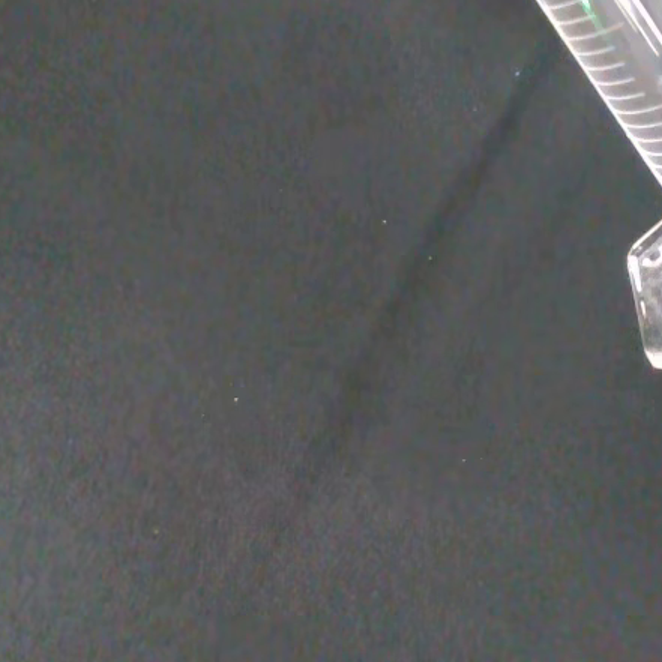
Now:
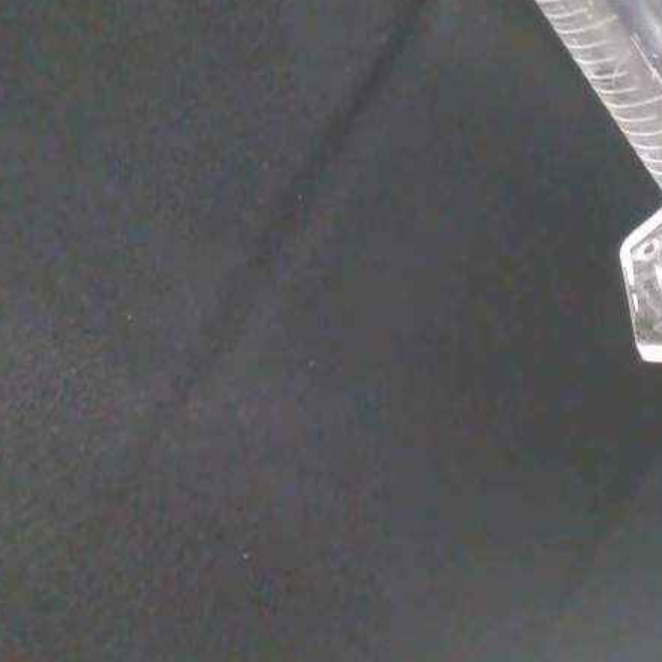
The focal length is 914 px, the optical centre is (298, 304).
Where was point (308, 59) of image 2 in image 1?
[426, 104]
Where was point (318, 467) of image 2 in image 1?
[485, 596]
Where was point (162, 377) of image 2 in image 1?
[278, 471]
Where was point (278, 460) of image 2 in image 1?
[430, 582]
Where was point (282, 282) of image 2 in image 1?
[417, 359]
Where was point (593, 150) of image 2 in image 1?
out of view
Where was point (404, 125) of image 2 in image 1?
[553, 171]
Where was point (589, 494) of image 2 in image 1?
out of view
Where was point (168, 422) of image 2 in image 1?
[289, 527]
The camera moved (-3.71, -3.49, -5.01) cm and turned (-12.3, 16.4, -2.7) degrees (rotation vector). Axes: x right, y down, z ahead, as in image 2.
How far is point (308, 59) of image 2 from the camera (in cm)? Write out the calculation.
Same point in image 1: (426, 104)
Lens distortion: small
Without the rotation = (426, 104) rotated by (12.3, -16.4, 2.7) degrees = (176, -116)
Disparity in y = -116 - 59 = -175 px
Pixels from centre = -116 - 304 = -420 px
Depth = (focal length × move down - pixels from centre × move ahead) / disparity = (914 × (-3.49) - (-420) × (-5.01)) / (-175) = (-3189.86 - 2104.2) / (-175) = -5294.06 / (-175) = 30.3 cm
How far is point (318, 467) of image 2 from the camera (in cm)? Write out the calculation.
Same point in image 1: (485, 596)
Lens distortion: small
Without the rotation = (485, 596) rotated by (12.3, -16.4, 2.7) degrees = (209, 389)
Disparity in x = 209 - 318 = -109 px
Pixels from centre = 209 - 298 = -89 px
Depth = (focal length × move right - pixels from centre × move ahead) / disparity = (914 × (-3.71) - (-89) × (-5.01)) / (-109) = (-3390.94 - 445.89) / (-109) = -3836.83 / (-109) = 35.2 cm
